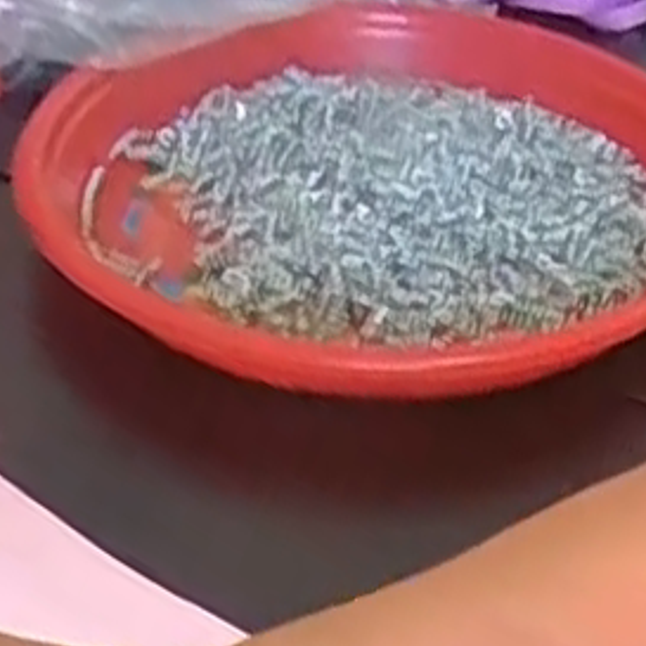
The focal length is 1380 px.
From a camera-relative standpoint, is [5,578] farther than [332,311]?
No

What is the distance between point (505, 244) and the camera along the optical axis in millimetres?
460

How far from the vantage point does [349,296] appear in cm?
43.7

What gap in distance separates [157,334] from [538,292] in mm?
125

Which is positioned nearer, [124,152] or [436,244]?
[436,244]

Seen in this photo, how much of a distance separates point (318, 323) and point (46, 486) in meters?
0.106

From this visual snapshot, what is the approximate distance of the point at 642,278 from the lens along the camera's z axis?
18.01 inches

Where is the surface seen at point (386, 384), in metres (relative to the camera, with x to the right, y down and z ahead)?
(0.018, 0.018, 0.397)

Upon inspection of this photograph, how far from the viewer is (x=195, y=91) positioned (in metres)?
0.543

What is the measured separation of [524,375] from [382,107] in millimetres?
168

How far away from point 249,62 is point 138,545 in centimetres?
20.5

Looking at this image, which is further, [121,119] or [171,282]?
[121,119]

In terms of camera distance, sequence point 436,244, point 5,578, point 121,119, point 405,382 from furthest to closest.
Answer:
point 121,119, point 436,244, point 405,382, point 5,578

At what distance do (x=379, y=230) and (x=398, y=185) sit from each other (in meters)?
0.025

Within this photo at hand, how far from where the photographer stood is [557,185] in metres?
0.482

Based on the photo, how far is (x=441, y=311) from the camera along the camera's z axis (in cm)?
43.7

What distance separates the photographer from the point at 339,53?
56.9 cm

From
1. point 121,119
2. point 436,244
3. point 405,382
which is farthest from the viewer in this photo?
point 121,119

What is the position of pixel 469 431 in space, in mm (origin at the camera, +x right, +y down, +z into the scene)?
(44, 33, 416)

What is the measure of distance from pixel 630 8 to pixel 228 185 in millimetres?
236

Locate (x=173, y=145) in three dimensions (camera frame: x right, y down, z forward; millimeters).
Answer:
(-53, -64, 519)

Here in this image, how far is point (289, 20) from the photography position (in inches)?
21.48

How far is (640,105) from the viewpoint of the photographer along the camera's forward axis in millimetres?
524
